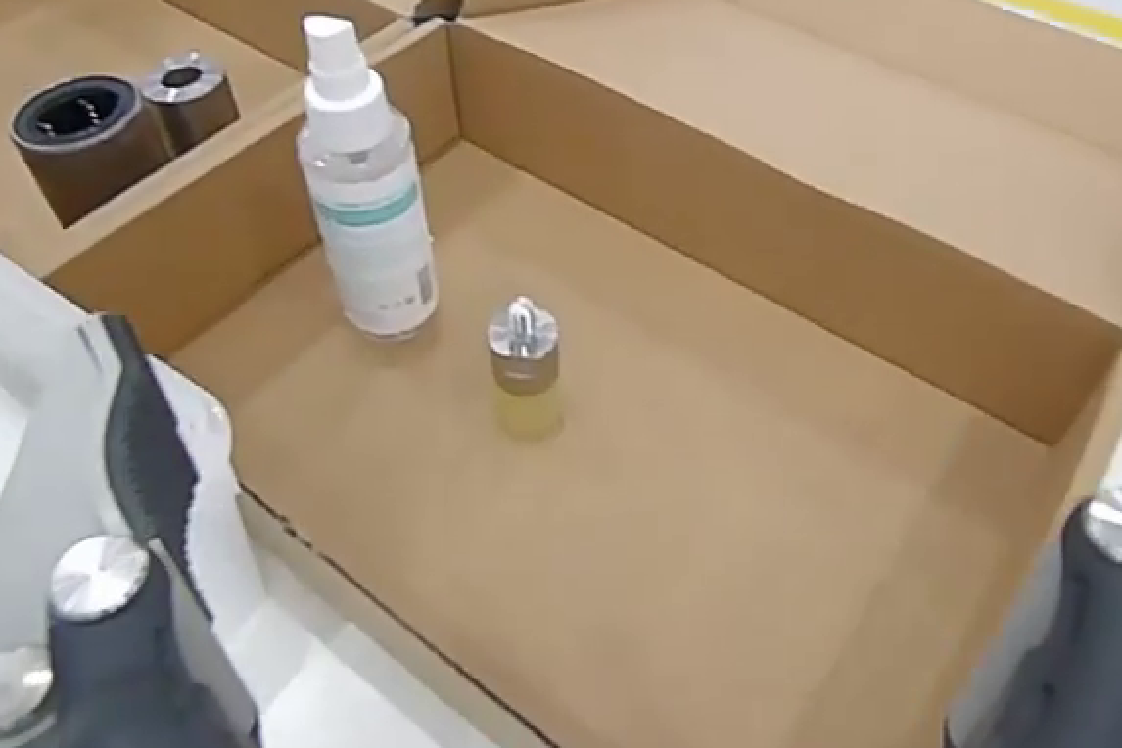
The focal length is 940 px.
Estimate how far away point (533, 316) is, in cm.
33.6
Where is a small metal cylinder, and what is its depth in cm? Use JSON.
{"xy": [194, 96], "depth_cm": 41.4}
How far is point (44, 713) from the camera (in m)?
0.076
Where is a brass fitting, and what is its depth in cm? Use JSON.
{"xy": [529, 374], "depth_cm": 34.3}
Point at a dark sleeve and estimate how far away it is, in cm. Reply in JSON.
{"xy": [73, 140], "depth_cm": 36.5}
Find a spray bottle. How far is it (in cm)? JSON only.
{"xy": [365, 196], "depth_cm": 33.5}
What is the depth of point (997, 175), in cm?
41.7
